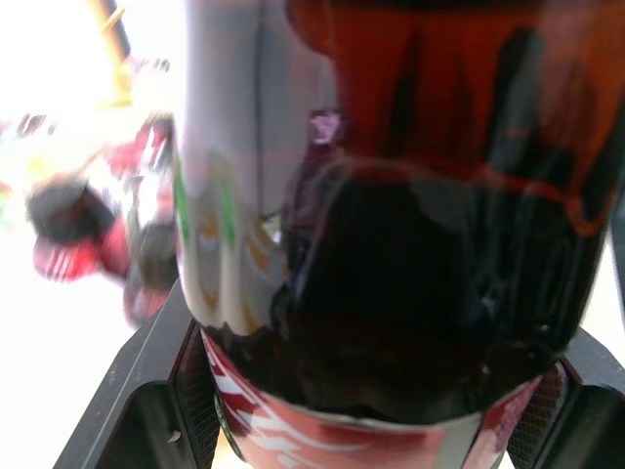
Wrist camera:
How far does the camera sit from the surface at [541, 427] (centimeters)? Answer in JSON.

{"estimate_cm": 6.4}

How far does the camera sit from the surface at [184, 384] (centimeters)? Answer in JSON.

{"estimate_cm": 6.1}

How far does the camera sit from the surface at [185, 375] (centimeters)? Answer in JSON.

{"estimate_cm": 6.1}

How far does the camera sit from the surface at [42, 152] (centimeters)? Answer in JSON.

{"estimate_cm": 49.0}

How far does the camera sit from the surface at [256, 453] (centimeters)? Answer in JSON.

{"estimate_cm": 6.6}

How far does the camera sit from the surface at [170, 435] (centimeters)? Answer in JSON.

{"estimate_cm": 6.2}

